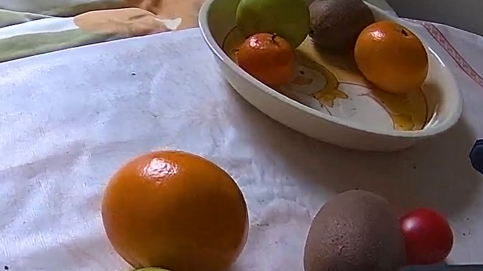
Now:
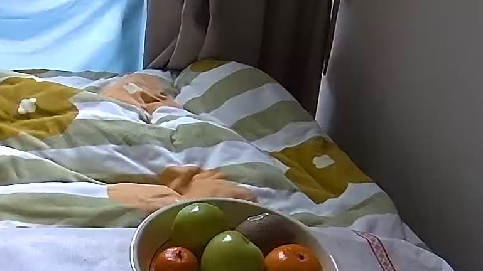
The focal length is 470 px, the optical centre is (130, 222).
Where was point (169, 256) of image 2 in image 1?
[256, 44]
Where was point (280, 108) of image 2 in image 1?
out of view
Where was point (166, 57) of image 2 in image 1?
out of view
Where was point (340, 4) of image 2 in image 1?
out of view
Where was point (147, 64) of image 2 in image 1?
out of view
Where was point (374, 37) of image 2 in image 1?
out of view
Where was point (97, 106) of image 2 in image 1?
out of view
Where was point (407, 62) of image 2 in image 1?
out of view
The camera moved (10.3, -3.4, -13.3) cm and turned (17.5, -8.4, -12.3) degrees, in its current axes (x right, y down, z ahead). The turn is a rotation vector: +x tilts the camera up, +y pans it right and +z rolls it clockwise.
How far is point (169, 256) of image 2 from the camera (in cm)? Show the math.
Match in image 1: (256, 44)
Lens distortion: too large to triangulate
Depth by eye ~ 41.2 cm
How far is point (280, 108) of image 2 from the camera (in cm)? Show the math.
Match in image 1: out of view, so can't triangulate
Depth by eye ~ 115.2 cm
